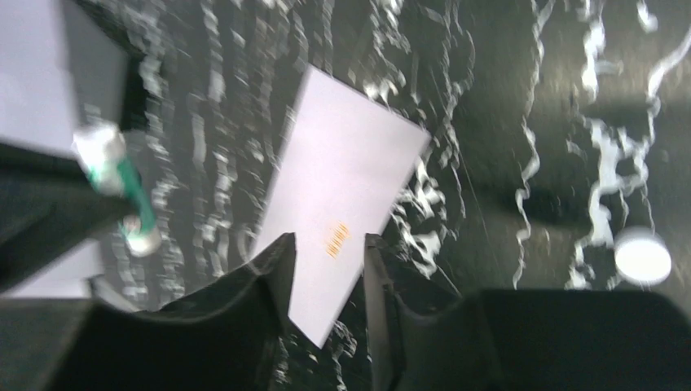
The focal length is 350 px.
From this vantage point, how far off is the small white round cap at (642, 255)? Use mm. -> ~159 millimetres
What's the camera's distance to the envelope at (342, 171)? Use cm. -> ~27.3 centimetres
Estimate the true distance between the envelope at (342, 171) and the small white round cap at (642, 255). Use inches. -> ~7.3 inches
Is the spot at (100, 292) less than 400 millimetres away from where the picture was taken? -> no
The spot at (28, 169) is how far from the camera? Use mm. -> ~173 millimetres
